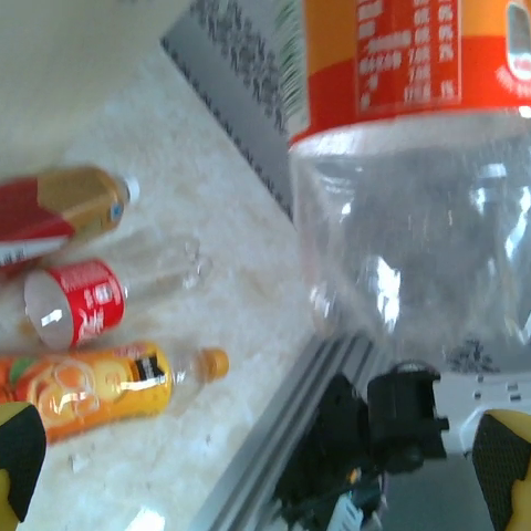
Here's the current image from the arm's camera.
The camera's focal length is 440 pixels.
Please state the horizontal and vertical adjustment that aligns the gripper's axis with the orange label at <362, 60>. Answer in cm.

right by 1.9, then up by 7.2

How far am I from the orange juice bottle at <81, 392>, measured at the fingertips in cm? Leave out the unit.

22.4

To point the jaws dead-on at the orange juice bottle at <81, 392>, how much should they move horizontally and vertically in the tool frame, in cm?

left by 11.5, then down by 12.3

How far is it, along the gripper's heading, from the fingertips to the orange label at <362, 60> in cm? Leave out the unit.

1.9

